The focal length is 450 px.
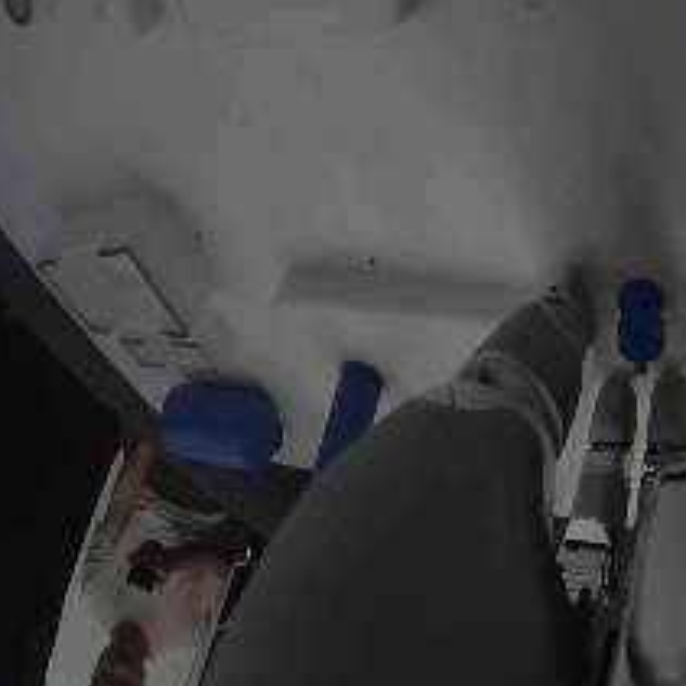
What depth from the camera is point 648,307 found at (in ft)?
0.32

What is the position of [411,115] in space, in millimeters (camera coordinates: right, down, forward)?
(14, -44, 105)

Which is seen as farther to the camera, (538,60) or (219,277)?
(219,277)

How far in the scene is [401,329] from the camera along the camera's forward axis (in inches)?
5.51

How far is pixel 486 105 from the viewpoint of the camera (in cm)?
9.5

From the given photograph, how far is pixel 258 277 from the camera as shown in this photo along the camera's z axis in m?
0.17

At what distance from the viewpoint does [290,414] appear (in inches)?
9.46

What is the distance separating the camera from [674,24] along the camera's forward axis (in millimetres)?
63

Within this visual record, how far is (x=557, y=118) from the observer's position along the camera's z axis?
8.9 cm

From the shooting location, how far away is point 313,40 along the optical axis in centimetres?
9.9

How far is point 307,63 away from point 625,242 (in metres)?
0.09

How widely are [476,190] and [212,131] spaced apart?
7.7cm

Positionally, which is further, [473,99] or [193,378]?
[193,378]

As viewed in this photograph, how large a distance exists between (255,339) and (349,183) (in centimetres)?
9.2

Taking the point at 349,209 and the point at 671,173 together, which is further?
the point at 349,209

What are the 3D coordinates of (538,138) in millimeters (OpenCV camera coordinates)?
(41, -40, 94)

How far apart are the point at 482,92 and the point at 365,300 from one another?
0.208 ft
